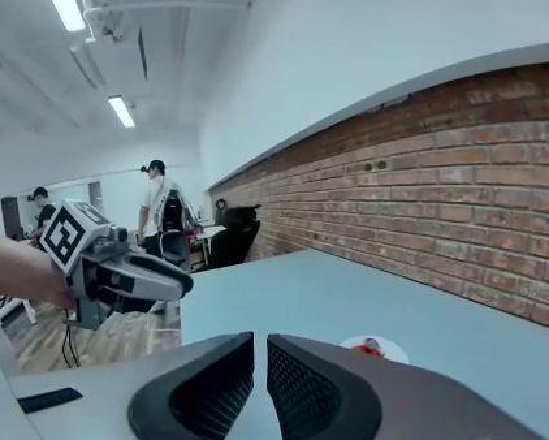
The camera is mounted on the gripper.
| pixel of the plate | (x=392, y=350) |
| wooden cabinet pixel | Not in this picture. |
